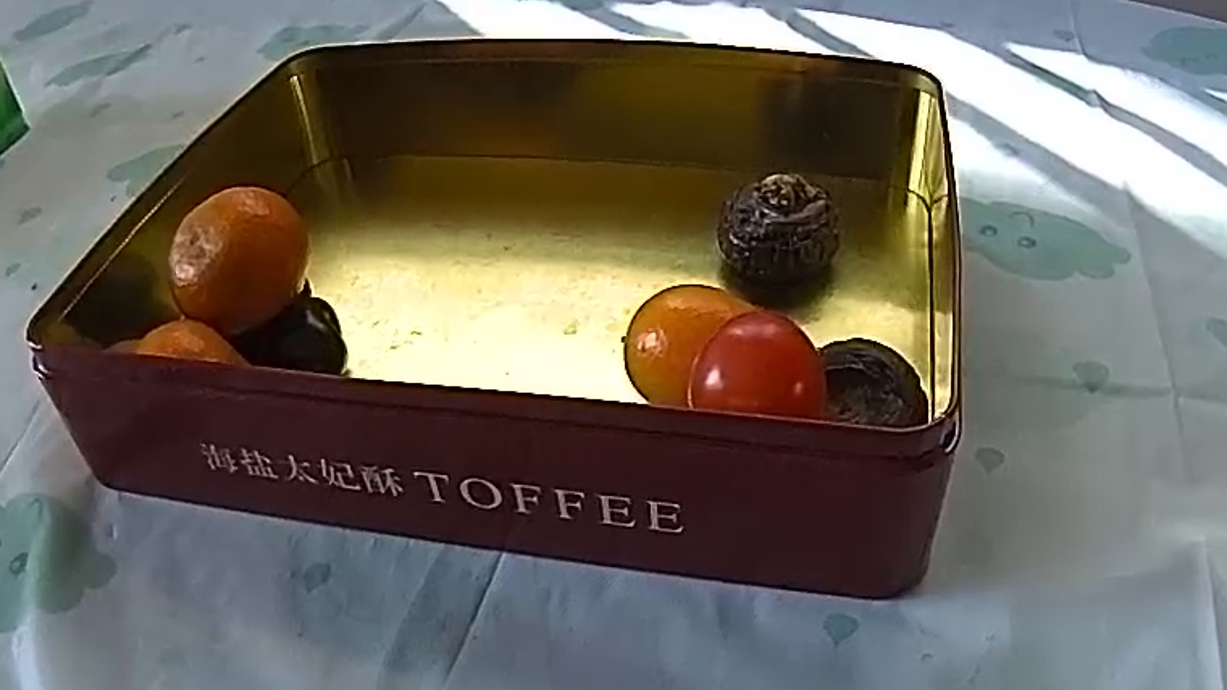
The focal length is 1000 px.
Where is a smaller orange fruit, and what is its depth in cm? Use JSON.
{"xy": [670, 335], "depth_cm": 23.8}
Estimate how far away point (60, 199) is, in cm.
36.5
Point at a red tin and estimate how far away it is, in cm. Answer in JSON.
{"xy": [538, 496], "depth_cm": 21.3}
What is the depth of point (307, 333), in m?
0.26
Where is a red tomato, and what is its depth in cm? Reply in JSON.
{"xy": [756, 367], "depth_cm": 20.7}
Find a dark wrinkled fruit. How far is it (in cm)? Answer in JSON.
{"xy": [872, 383], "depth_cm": 22.4}
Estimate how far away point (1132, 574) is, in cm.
22.3
